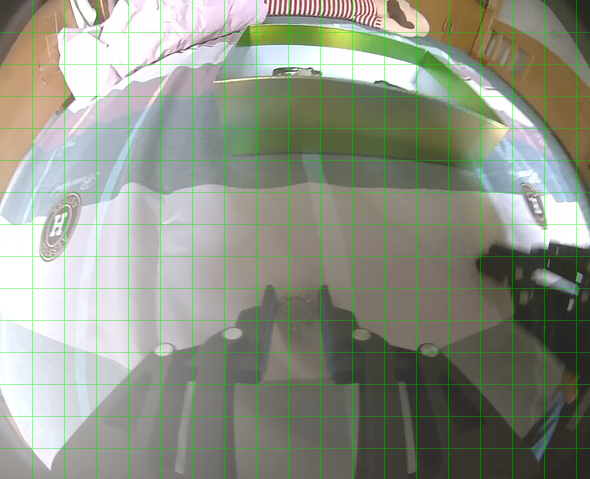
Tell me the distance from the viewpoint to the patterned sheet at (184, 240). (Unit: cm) The depth is 14.3cm.
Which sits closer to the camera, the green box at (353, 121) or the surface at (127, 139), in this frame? The green box at (353, 121), I think.
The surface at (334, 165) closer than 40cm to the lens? yes
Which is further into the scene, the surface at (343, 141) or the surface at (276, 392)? The surface at (343, 141) is farther.
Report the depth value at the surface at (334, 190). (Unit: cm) About 17.1cm from the camera.
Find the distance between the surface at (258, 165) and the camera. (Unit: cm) Around 17.8cm.
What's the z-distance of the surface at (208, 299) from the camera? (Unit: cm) Around 12.7cm.
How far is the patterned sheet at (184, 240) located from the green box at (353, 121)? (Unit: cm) About 15.2cm apart.
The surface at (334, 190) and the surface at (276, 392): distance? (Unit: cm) The distance is about 14.5cm.
